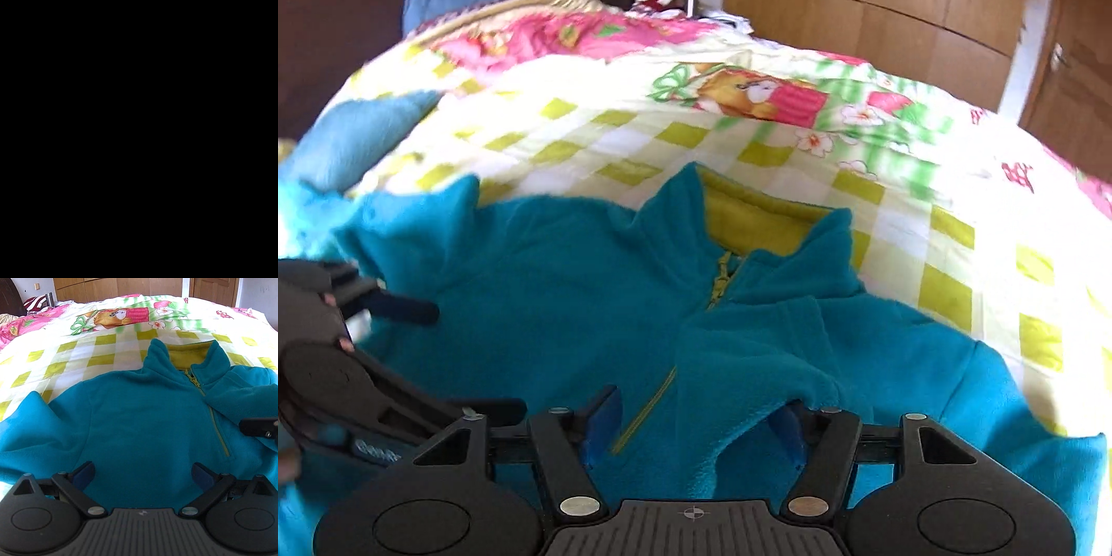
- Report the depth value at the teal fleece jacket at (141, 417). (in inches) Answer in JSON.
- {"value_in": 7.9}
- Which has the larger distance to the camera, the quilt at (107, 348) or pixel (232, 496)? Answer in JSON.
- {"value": "quilt at (107, 348)"}
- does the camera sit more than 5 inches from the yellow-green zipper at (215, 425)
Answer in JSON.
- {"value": true}
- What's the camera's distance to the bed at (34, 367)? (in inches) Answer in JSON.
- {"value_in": 13.1}
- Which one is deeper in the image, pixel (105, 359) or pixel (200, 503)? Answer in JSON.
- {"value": "pixel (105, 359)"}
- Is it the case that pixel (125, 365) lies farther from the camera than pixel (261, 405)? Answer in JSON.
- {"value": true}
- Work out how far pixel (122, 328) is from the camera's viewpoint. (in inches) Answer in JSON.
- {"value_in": 16.0}
